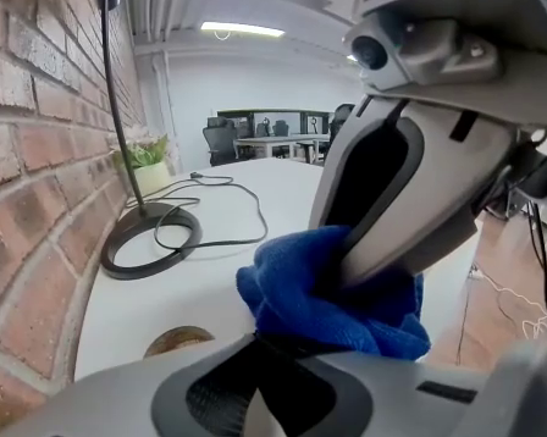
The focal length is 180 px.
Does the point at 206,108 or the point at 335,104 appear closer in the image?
the point at 206,108

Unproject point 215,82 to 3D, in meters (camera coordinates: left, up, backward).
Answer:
(1.031, 2.626, -3.042)

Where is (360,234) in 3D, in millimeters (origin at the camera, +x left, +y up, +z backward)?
(-46, -8, -93)

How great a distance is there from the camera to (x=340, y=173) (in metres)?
0.121

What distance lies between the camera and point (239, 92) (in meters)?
3.322

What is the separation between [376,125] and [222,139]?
10.073 ft

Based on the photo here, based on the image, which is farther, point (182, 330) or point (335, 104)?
point (335, 104)

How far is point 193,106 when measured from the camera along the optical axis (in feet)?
9.918

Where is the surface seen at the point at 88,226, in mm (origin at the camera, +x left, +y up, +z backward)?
(256, -3, -186)

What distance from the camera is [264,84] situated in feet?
11.412

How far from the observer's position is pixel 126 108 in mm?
742

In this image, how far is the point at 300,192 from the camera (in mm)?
385

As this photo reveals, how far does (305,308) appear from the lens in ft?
0.237

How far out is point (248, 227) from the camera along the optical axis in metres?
0.256

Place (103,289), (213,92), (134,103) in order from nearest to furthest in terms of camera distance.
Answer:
(103,289), (134,103), (213,92)

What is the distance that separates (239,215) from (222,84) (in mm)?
3941

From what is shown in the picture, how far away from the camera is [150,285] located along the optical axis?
15.4 cm

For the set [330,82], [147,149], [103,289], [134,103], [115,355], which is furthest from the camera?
[330,82]

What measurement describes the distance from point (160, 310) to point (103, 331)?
2.24 inches

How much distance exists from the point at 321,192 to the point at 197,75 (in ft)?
13.269

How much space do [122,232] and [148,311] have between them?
168 mm

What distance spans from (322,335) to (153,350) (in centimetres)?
12.2
